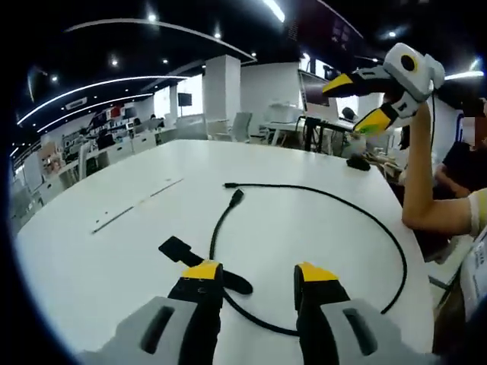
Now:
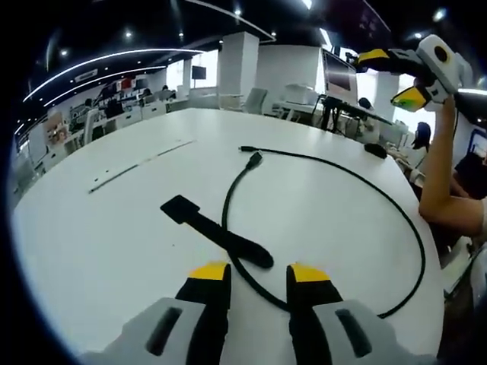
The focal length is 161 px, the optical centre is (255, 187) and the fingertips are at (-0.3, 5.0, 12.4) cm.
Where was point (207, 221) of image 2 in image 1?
[197, 259]
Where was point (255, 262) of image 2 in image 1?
[237, 290]
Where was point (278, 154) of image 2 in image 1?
[261, 187]
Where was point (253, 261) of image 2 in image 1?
[236, 289]
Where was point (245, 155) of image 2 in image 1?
[229, 192]
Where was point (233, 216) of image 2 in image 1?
[219, 252]
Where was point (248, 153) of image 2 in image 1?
[231, 190]
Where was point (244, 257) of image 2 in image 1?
[228, 287]
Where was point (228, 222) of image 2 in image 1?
[215, 258]
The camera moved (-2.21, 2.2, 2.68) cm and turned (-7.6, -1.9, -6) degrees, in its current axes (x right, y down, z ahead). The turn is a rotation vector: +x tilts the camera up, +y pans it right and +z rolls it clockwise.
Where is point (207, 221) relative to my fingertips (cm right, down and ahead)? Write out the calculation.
Match in image 1: (197, 259)
Lens distortion: too large to triangulate
Depth by eye ~ 16.6 cm
Right of the camera ~ -5.2 cm
Down from the camera ~ 3.7 cm
Offset = (right, down, depth) - fingertips = (-5.2, 3.7, 16.6) - (-0.3, 5.0, 12.4) = (-4.9, -1.3, 4.2) cm
If I closed now, would that point be between the fingertips? no
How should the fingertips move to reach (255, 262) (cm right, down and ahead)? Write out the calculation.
Match in image 1: (237, 290)
Lens distortion: too large to triangulate
Depth by eye ~ 13.2 cm
Right of the camera ~ 0.0 cm
Down from the camera ~ 6.7 cm
Offset = (right, down, depth) - fingertips = (0.0, 6.7, 13.2) - (-0.3, 5.0, 12.4) = (0.3, 1.7, 0.8) cm
If I closed now, would that point be between the fingertips? maybe
